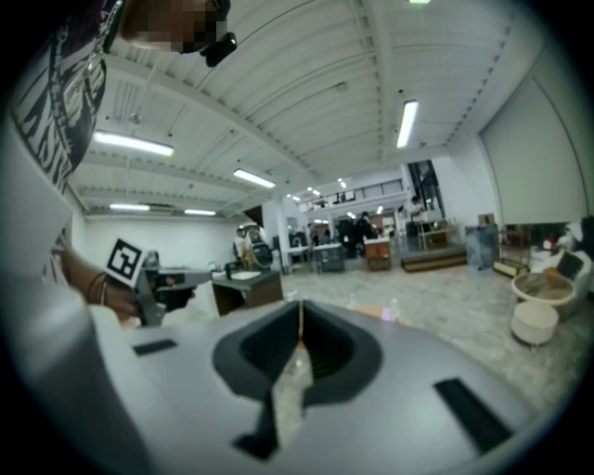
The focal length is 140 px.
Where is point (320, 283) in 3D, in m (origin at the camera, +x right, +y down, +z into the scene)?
(0.453, 1.172, 3.155)

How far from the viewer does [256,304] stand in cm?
124.4

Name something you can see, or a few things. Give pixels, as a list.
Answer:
- worktop (377, 314)

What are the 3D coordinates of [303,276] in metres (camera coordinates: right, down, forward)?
(0.074, 1.249, 3.910)

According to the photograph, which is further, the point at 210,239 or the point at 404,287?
the point at 210,239

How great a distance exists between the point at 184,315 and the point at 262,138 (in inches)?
134.91

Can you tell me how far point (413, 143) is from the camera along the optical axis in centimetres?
244.6

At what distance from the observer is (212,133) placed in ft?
5.550

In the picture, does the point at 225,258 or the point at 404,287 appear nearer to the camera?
the point at 404,287

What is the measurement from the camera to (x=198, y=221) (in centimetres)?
508.6

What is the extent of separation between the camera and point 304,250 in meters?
4.474

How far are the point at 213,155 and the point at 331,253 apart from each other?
384.8cm

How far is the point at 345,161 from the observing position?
338.1 cm

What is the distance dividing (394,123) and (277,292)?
3390 mm

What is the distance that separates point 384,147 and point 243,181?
3.738 m

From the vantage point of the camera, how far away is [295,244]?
4.614 m

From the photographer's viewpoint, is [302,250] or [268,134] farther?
[302,250]

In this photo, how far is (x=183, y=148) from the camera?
1791 millimetres
